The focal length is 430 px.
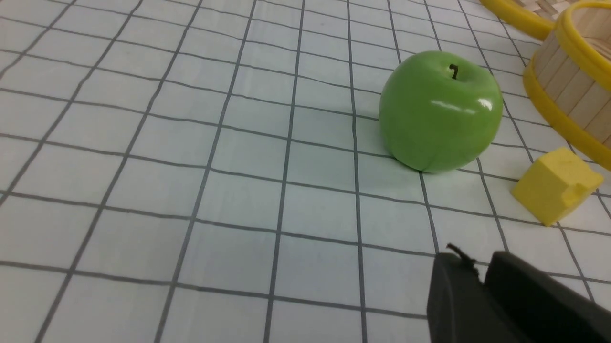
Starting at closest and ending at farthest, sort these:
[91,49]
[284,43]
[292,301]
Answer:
[292,301]
[91,49]
[284,43]

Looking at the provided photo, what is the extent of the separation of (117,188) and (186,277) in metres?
0.070

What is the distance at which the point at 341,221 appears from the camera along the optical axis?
26.3cm

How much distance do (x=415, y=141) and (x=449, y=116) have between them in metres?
0.027

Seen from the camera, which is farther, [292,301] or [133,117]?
[133,117]

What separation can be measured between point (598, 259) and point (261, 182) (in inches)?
9.03

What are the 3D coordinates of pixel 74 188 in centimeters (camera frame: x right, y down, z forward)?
(-12.9, 0.6, 24.0)

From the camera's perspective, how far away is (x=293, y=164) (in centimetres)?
28.8

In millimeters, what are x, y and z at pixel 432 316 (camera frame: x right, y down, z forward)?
(33, 37, 113)

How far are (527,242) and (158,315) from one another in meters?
0.230

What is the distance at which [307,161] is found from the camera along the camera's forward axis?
29.3 centimetres

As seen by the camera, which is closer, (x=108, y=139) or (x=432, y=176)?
(x=108, y=139)

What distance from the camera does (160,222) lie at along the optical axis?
0.774ft

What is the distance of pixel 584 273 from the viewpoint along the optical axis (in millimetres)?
276

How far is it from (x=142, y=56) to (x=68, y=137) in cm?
9.9

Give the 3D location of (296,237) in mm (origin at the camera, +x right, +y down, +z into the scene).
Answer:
(-7, 35, 248)

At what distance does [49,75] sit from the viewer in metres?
0.297

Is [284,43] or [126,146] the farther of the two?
[284,43]

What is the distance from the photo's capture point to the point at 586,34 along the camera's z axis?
0.470 meters

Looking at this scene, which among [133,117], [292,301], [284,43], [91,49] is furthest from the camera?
[284,43]

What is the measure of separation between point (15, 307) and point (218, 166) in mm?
127

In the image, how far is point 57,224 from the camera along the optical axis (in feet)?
0.731

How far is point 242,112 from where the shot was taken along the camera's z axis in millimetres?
313
